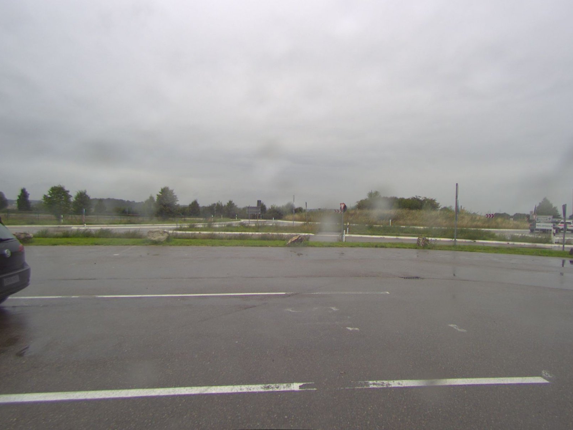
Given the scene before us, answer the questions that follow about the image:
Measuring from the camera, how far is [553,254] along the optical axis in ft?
45.6

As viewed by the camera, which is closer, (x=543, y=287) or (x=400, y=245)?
(x=543, y=287)

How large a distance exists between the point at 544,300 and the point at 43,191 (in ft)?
170

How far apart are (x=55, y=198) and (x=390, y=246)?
4447cm

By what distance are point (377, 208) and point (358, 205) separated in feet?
32.2

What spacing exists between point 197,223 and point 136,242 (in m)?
30.0

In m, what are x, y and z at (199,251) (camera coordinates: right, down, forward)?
(-2.97, 1.20, 11.99)

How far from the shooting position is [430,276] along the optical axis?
8596 millimetres

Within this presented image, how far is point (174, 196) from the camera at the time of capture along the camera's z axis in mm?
58805

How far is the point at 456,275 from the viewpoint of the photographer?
29.3 ft

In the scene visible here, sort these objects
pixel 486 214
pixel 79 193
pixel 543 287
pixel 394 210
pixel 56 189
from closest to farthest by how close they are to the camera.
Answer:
pixel 543 287 < pixel 56 189 < pixel 486 214 < pixel 394 210 < pixel 79 193

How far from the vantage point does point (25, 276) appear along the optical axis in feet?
15.6

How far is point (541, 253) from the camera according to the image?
14.0 m

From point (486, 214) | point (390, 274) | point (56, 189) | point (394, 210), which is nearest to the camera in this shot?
point (390, 274)

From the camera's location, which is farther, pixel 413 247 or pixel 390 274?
pixel 413 247

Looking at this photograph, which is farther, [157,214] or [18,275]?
[157,214]

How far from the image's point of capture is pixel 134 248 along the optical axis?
40.1 feet

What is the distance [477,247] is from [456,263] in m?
5.72

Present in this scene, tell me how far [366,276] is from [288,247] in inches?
281

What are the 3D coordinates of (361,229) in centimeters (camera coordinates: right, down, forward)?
(743, 142, 3536)

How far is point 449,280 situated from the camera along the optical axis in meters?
8.19

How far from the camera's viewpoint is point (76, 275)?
25.2ft

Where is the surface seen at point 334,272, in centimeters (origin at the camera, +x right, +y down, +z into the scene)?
(118, 136, 873)
